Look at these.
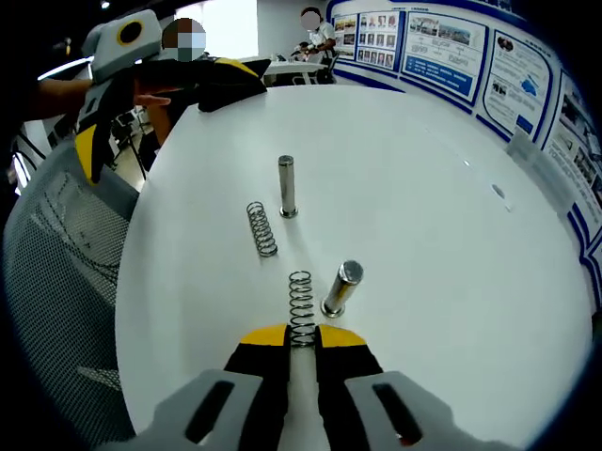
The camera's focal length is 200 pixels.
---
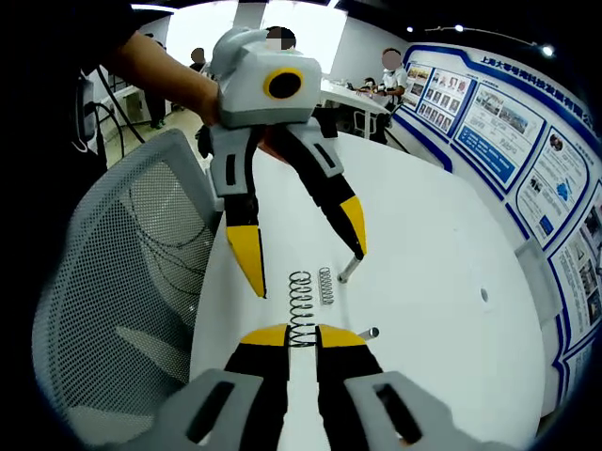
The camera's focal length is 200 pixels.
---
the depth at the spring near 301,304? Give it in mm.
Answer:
About 245 mm.
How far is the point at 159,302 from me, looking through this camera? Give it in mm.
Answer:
About 192 mm.
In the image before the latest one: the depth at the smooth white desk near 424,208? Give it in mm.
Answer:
About 195 mm.
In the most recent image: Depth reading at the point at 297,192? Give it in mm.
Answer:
About 394 mm.
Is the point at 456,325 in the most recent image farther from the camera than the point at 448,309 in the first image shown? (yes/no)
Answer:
Yes.
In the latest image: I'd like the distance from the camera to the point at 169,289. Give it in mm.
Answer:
About 214 mm.
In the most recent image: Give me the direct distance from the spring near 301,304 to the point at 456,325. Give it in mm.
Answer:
About 301 mm.
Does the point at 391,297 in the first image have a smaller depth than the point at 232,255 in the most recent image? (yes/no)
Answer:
Yes.
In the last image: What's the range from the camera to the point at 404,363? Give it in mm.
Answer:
About 209 mm.
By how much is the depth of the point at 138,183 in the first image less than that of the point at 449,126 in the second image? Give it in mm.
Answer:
471 mm.
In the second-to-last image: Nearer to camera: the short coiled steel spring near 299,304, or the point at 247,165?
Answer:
The short coiled steel spring near 299,304.
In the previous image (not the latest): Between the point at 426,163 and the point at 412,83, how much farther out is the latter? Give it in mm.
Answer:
About 1482 mm.
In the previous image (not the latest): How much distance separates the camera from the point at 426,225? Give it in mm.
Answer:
About 179 mm.
